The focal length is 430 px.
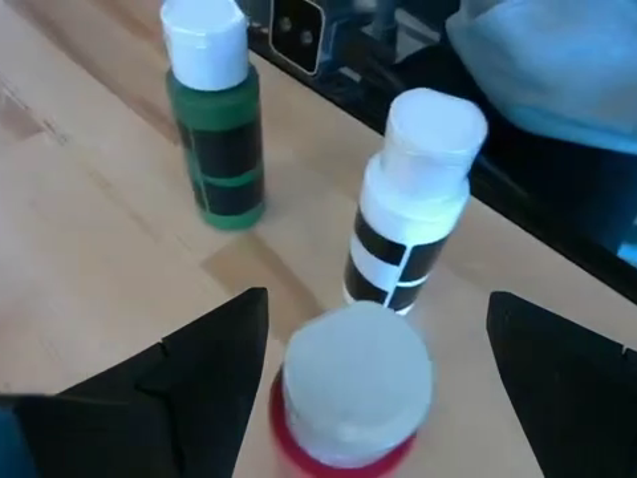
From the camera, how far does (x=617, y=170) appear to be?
559 mm

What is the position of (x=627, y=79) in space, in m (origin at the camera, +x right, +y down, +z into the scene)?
(0.326, -0.169, 0.431)

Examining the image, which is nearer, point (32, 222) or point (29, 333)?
point (29, 333)

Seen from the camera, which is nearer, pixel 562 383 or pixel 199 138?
pixel 562 383

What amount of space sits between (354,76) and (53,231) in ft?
0.601

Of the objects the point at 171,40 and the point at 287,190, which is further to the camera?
the point at 287,190

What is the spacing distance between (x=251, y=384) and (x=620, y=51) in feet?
1.682

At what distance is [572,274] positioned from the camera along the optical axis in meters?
0.208

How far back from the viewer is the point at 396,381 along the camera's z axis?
7.3 cm

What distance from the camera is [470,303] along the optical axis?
19.5 centimetres

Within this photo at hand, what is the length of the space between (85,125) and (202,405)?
0.229 m

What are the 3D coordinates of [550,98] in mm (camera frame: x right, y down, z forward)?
(264, -159, 472)

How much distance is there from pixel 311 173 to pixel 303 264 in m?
0.059

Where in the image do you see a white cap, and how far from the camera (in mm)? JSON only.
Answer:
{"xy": [354, 379], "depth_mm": 73}

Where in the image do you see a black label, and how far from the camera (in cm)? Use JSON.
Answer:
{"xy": [418, 262], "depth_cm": 14.6}

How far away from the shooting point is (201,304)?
0.615ft

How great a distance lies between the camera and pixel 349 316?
0.262 feet

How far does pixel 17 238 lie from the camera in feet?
0.662

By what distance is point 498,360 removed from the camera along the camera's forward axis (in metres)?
0.098
